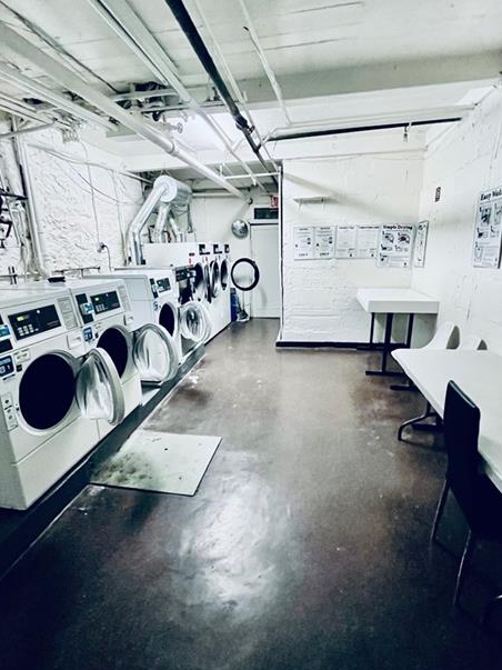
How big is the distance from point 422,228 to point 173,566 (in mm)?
4400

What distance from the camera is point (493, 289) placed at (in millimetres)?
2494

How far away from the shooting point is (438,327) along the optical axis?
3.56 m

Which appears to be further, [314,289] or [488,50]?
[314,289]

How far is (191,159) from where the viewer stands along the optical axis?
359 centimetres

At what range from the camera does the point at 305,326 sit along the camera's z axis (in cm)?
503

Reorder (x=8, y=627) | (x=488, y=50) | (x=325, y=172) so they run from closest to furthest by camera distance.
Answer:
(x=8, y=627) → (x=488, y=50) → (x=325, y=172)

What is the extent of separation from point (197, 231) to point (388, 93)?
492cm

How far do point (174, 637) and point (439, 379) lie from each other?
1699 mm

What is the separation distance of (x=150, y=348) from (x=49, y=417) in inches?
48.3

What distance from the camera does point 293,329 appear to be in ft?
16.7

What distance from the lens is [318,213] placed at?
4684mm

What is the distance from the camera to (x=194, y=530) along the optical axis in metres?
1.81

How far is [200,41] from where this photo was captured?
1.69 metres

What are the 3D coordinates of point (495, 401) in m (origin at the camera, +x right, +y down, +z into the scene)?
(1.13, 0.31, 1.55)

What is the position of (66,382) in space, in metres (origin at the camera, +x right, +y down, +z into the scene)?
(-1.10, 0.29, 1.99)

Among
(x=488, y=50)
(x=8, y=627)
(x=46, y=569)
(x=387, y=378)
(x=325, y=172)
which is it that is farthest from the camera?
(x=325, y=172)

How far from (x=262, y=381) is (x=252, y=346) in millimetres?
1476

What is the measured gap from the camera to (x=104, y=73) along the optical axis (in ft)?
8.51

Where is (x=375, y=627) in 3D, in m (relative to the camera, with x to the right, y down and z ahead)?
(0.50, 1.17, 1.30)

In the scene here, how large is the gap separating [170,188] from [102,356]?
3.90 meters

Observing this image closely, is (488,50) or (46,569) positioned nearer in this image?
(46,569)

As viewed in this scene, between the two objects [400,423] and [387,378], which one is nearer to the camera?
[400,423]
